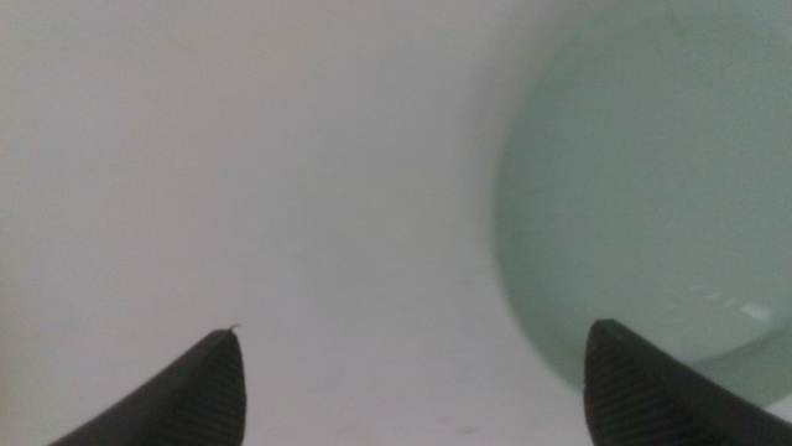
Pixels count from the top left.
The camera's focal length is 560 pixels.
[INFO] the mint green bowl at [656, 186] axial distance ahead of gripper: 13 cm
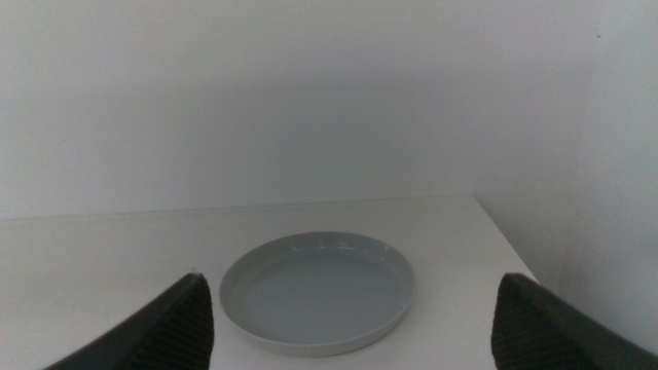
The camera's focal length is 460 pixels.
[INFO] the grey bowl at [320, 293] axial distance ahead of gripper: 29 cm
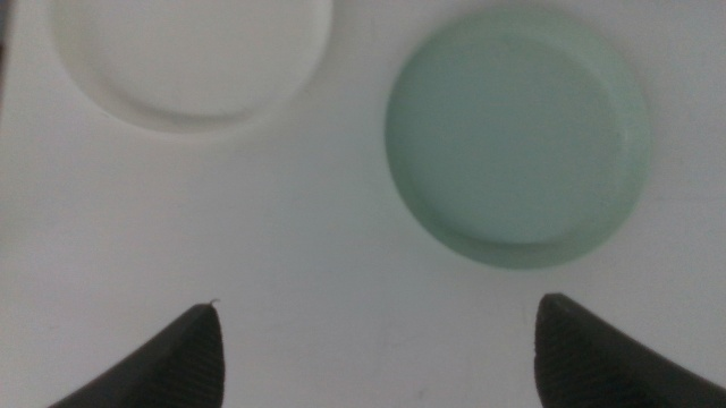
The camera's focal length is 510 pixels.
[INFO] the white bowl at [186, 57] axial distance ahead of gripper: 27 cm
